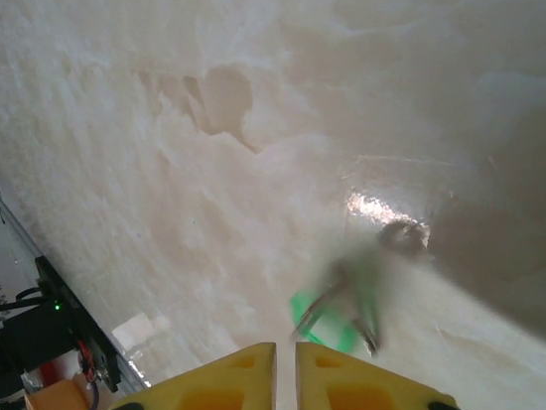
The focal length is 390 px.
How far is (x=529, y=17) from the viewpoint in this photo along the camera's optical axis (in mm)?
70

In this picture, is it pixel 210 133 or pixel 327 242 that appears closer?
pixel 327 242

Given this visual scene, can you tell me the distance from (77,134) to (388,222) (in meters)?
0.231

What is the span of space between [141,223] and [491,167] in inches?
7.70

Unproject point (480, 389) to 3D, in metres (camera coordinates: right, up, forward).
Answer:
(0.056, -0.049, 0.101)

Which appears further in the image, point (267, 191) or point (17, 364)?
point (17, 364)

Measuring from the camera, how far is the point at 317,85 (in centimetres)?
10.9

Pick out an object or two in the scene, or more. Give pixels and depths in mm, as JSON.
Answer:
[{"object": "key", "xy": [314, 314], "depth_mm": 142}]

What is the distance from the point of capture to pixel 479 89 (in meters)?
0.079

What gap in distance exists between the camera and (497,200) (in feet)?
0.274

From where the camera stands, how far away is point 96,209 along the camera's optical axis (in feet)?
0.935

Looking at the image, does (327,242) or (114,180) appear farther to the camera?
(114,180)

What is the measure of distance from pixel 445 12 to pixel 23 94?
35.2 cm

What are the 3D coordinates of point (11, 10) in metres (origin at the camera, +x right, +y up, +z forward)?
(-0.184, 0.137, 0.280)

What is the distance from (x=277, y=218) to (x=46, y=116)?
248 mm

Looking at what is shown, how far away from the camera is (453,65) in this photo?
0.082 meters

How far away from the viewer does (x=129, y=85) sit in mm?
189

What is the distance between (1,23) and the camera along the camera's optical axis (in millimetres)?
308
